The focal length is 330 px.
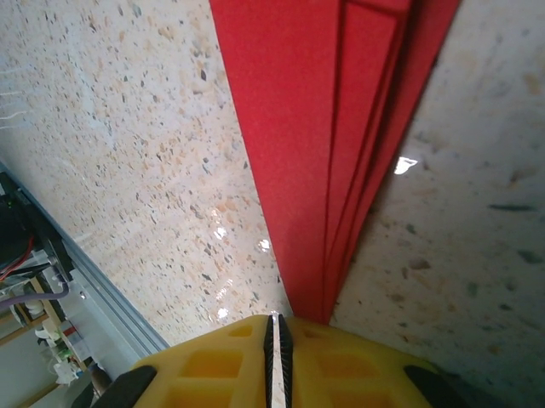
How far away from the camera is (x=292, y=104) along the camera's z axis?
0.197 feet

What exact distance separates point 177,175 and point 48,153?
0.166 meters

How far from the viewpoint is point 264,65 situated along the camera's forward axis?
61 mm

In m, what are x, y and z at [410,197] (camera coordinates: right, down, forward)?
(0.021, -0.002, 0.052)

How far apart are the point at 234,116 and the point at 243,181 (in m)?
0.016

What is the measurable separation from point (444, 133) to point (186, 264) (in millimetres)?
107

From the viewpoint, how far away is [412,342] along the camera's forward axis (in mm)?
65

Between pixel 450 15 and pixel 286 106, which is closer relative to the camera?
pixel 450 15

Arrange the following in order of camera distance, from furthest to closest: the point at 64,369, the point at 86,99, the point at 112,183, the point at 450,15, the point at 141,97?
the point at 64,369, the point at 112,183, the point at 86,99, the point at 141,97, the point at 450,15

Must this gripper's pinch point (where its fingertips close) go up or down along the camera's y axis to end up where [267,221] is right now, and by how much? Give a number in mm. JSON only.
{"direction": "up", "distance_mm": 31}

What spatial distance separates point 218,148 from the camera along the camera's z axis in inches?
3.25

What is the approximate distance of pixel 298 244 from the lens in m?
0.075

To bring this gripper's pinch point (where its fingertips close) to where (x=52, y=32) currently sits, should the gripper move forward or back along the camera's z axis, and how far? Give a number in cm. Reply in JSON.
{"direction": "forward", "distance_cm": 3.2}

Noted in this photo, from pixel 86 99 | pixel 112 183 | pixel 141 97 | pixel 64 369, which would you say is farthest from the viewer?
pixel 64 369

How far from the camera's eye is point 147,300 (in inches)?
7.71

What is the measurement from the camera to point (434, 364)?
0.063 m

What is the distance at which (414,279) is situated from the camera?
0.058 m

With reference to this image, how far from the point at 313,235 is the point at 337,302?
0.058 ft

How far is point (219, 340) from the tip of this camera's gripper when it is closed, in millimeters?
25

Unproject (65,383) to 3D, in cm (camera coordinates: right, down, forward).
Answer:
(-132.9, 113.0, 211.0)

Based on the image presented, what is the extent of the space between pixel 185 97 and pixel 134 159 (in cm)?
4.9

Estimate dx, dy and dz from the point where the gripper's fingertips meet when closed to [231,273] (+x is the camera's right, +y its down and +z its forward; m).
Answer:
(-0.015, -0.014, 0.013)

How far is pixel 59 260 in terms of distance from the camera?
13.69 inches

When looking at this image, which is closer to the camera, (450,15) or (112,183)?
(450,15)

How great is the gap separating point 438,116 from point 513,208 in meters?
0.015

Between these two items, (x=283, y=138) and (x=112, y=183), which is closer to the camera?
(x=283, y=138)

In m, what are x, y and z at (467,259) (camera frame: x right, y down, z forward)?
(0.029, 0.008, 0.050)
